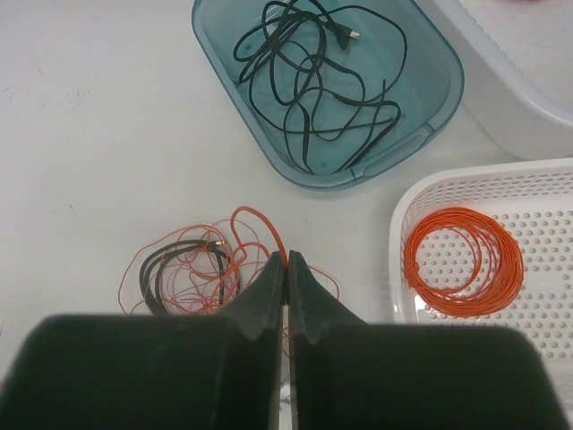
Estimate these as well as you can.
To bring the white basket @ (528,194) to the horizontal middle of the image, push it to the left.
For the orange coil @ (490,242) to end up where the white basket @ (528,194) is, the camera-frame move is 0.040 m right, 0.057 m up and 0.011 m back.
